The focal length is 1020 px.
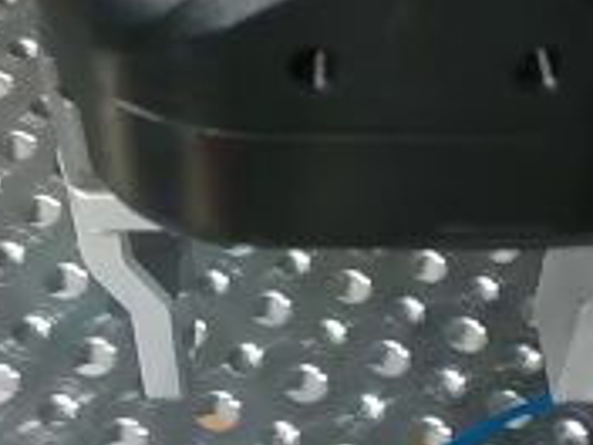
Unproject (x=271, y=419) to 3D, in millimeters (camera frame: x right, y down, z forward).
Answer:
(-5, 40, 208)

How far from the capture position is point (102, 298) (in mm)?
219

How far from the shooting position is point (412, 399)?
21.6 centimetres

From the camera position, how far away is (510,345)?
22.9 cm

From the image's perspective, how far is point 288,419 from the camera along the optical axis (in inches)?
8.20

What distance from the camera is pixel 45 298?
0.712ft

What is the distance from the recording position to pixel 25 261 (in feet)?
0.73

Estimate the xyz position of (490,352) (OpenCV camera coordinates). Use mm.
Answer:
(43, 29, 227)

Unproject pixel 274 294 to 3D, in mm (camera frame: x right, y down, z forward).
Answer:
(-5, 16, 227)

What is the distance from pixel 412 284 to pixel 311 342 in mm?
30

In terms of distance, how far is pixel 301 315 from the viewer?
0.23 m

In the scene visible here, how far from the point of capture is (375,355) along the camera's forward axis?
0.726 feet

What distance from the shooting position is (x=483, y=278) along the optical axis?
0.24m
